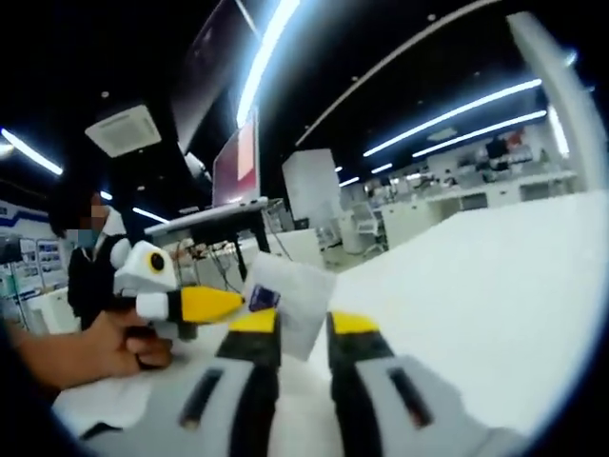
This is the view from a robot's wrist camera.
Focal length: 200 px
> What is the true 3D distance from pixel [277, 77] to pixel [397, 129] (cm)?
~346.9 cm
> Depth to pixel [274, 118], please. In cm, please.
That's 322.1 cm.
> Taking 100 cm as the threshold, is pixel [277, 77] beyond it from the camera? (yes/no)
yes
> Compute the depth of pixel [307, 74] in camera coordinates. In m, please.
That's 2.176 m.
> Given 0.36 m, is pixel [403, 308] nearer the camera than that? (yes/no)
yes
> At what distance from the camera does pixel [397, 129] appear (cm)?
Close to 424.3 cm.
